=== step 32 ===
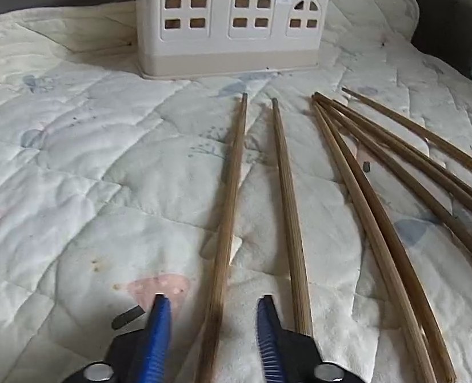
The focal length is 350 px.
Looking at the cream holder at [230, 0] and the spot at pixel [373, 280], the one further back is the cream holder at [230, 0].
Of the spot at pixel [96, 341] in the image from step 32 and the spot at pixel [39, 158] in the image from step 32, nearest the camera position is the spot at pixel [96, 341] in the image from step 32.
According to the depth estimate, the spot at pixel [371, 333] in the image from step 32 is 14 cm from the camera.
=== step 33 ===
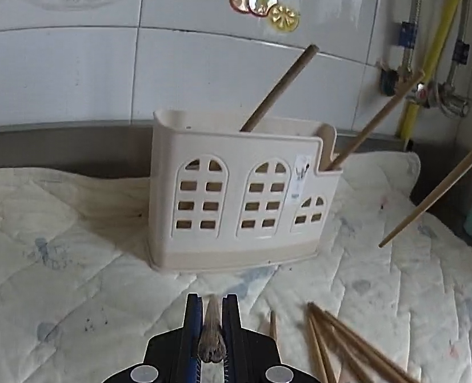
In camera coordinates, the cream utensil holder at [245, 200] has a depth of 32 cm.
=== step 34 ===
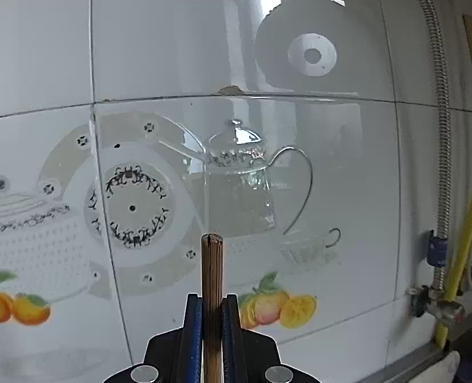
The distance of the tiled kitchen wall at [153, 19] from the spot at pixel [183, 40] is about 3 cm.
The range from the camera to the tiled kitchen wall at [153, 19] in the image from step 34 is 27 cm.
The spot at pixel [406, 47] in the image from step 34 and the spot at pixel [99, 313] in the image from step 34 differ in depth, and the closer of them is the spot at pixel [99, 313] in the image from step 34.
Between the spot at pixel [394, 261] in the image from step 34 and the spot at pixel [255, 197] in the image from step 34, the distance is 22 cm.
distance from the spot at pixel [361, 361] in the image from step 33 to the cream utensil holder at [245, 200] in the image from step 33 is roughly 18 cm
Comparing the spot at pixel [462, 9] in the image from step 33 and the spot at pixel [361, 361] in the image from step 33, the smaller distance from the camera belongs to the spot at pixel [361, 361] in the image from step 33.
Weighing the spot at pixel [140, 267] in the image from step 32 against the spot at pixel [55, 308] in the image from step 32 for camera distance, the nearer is the spot at pixel [55, 308] in the image from step 32.
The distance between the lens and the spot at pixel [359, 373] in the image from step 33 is 24 cm.
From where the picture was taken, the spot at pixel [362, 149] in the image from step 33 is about 53 cm away.
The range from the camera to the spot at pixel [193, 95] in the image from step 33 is 41 cm.
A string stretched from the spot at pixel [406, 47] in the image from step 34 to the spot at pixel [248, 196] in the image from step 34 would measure 30 cm.
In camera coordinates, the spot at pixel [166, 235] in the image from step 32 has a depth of 17 cm.
